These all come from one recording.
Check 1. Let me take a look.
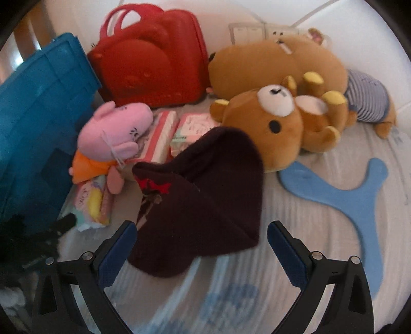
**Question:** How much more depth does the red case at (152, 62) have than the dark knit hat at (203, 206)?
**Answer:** By about 10.6cm.

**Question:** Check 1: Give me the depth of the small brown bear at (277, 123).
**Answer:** It's about 14.6cm away.

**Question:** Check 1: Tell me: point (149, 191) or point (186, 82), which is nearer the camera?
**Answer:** The closer one is point (149, 191).

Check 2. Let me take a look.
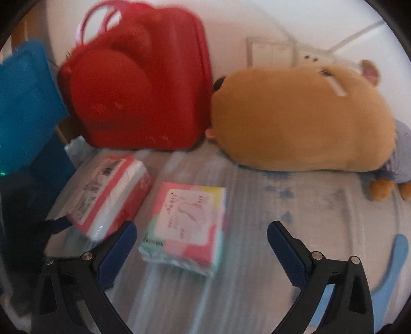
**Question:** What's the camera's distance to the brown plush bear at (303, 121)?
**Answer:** Around 12.6cm.

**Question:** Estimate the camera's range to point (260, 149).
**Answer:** It's roughly 16.8cm from the lens.

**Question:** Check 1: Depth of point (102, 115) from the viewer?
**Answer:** Maybe 15.4cm.

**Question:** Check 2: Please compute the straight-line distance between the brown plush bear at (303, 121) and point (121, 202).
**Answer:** Roughly 20.9cm in a straight line.

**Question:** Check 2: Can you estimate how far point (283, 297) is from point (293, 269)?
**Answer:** Roughly 7.8cm.

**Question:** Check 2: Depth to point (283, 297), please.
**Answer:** About 10.3cm from the camera.

